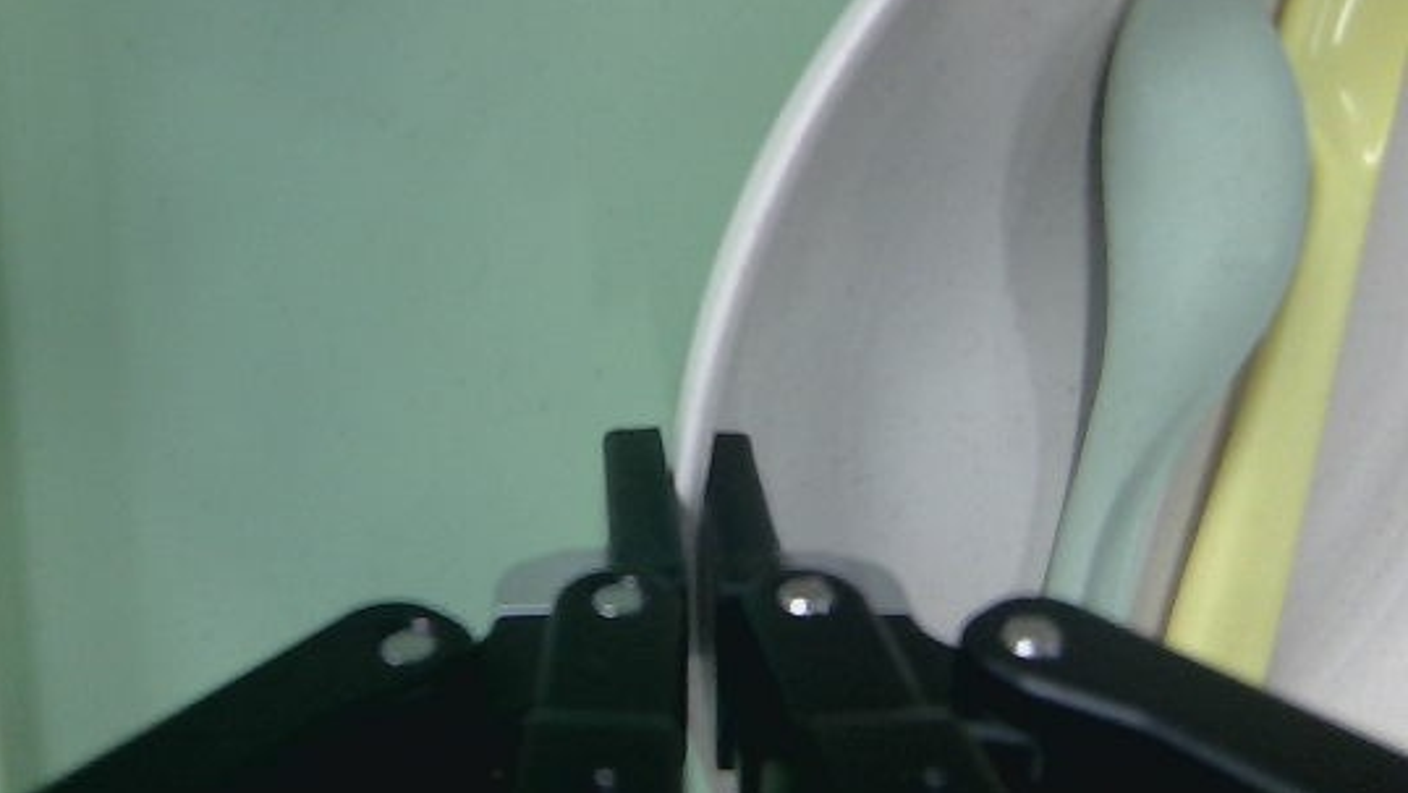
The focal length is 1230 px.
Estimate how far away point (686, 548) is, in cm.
14.3
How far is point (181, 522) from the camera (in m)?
0.180
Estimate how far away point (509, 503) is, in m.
0.197
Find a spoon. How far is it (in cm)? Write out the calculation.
Pixel: (1202, 129)
Edges: (1108, 282), (1277, 302)
Size in pixels = √((1277 - 1108)² + (302 - 282)²) = 170 px
Physical size ≈ 2.3 cm
Depth = focal length × physical size / size in pixels = 1230 × 2.3 / 170 = 16.6 cm
